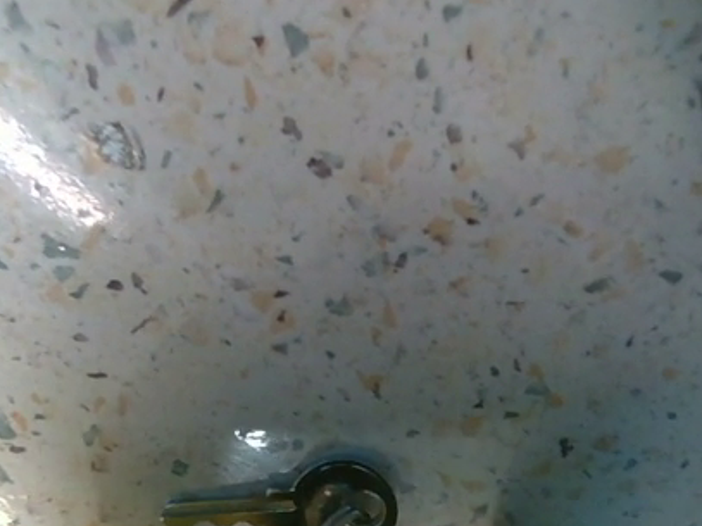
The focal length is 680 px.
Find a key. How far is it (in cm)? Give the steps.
Location: (287, 504)
Edge pixels: (164, 508), (395, 508)
Size in the image = 395 - 164 = 231 px
Real size: about 3.0 cm
Distance from the camera = focal length * real size / size in the image = 680 * 3.0 / 231 = 8.8 cm
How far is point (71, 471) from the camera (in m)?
0.086
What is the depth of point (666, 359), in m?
0.081
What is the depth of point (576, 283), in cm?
7.6
